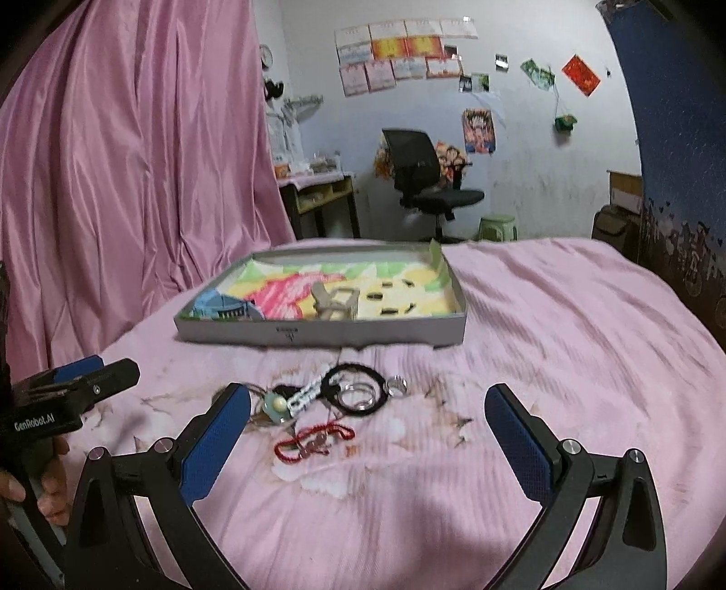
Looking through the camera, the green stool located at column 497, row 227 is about 176.2cm away.
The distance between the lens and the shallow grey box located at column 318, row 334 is 27.4cm.
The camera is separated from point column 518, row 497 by 11.1cm.
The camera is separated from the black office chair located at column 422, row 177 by 168.7cm.
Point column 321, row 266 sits 48.9cm from the camera.
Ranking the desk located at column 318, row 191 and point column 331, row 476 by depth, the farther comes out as the desk located at column 318, row 191.
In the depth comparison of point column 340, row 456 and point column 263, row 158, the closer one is point column 340, row 456.
